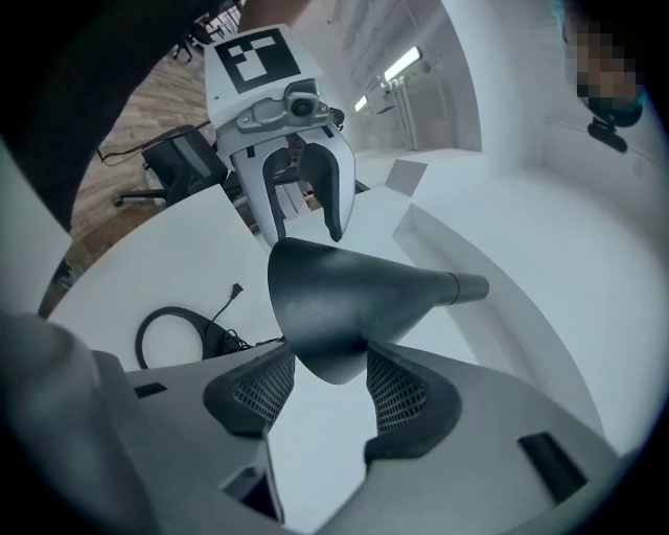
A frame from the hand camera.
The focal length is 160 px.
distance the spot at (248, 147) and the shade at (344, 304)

0.146 m

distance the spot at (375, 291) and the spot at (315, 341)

0.058 m

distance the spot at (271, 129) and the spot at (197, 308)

0.340 m

